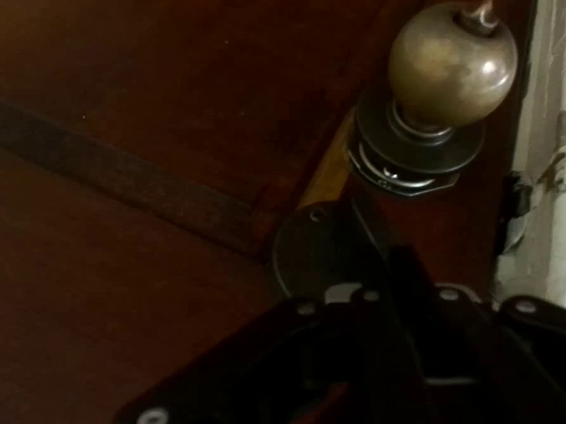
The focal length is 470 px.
- What is the depth value of the spot at (264,229), in cm? A rough figure will do.
- The estimated depth of the spot at (264,229) from the camera is 25 cm.
- How far away does the spot at (37,165) sit from the point where this was shot, in cm? A rough figure will do.
- The camera sees the spot at (37,165) at a depth of 25 cm.
- Report the depth value at the spot at (518,76). Report lengths in cm. A rough figure will do.
- The camera's distance to the spot at (518,76) comes out to 31 cm.
- I need the actual distance from the spot at (37,165) to the spot at (493,239), not the on-screen one. Report lengths in cm. A rough figure will do.
- The real-world distance between the spot at (37,165) and the spot at (493,239) is approximately 24 cm.
- How far is the spot at (493,239) from me, looking through this camera, in cm? A rough figure will do.
- Looking through the camera, the spot at (493,239) is about 23 cm away.
- What is the distance between the camera and the spot at (78,51), in cm? A rough figure will do.
- The camera sees the spot at (78,51) at a depth of 31 cm.
- Work out how far the spot at (89,270) is from the camera's viewpoint. Report lengths in cm. A rough figure will do.
- The distance from the camera to the spot at (89,270) is 22 cm.
